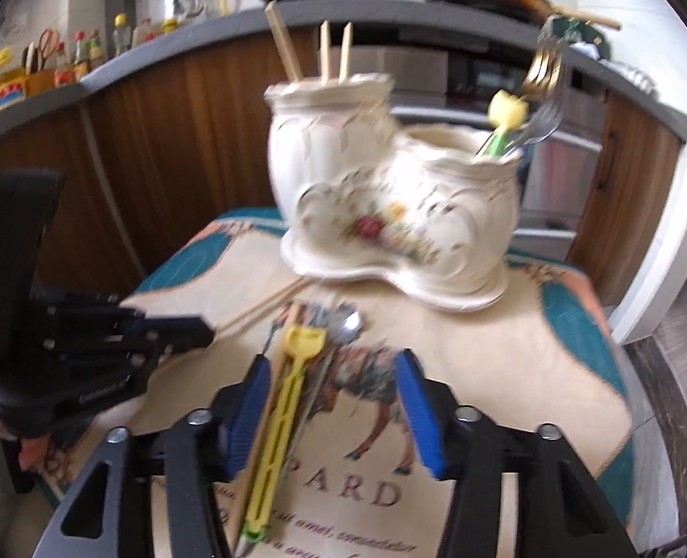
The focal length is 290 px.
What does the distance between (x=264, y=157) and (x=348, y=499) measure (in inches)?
19.08

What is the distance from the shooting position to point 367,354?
184 mm

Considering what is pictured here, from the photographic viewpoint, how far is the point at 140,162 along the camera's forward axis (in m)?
0.44

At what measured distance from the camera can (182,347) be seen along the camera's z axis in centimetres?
15.6

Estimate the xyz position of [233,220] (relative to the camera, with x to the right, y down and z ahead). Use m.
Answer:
(-0.126, -0.068, 0.319)

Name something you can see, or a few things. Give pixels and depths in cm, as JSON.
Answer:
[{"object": "metal spoon", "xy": [349, 327], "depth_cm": 19.5}]

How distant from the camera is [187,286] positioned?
0.786ft

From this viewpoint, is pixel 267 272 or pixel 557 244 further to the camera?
pixel 557 244

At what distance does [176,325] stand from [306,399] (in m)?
0.09

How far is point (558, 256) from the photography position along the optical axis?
57.8 centimetres

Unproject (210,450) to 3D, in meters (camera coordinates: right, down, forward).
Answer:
(-0.035, 0.045, 0.062)

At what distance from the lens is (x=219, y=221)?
1.073ft

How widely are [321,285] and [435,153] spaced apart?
0.14 m

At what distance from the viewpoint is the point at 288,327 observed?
7.97 inches

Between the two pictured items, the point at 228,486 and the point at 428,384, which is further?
the point at 228,486

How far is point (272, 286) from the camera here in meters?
0.24

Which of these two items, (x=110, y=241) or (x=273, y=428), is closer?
(x=273, y=428)

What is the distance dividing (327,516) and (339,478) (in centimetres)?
2.2
